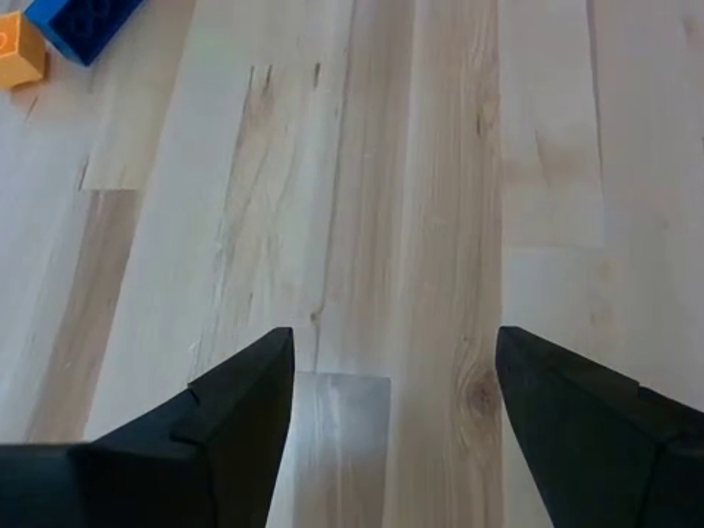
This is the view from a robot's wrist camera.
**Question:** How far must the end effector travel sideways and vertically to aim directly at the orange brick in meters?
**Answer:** Left: 0.202 m; up: 0.079 m.

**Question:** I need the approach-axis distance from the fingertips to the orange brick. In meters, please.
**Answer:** 0.188 m.

